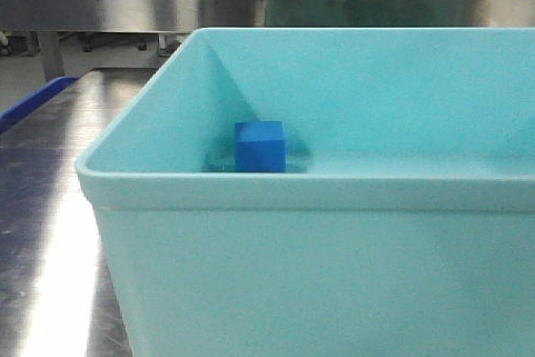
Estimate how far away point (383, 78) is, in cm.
41.2
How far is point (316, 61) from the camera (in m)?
0.412
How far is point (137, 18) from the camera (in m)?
0.633
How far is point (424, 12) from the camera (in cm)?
61.9
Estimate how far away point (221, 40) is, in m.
0.410
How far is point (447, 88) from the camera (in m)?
0.412
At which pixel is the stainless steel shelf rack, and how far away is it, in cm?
(87, 7), 63.5 cm
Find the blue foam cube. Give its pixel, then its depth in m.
(261, 146), 0.377 m
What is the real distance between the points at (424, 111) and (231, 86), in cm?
14.9
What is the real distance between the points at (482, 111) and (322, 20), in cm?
26.8
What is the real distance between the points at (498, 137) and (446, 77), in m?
0.066
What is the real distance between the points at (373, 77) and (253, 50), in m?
0.093
